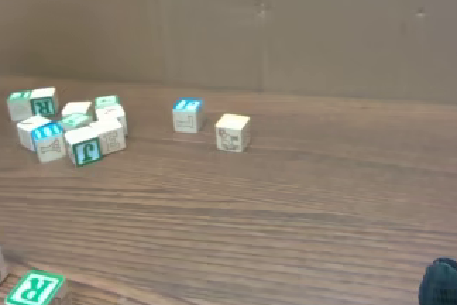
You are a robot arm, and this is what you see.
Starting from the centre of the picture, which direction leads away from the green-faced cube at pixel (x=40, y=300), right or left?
right
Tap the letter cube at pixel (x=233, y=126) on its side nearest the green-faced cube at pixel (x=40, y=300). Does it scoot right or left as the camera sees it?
right
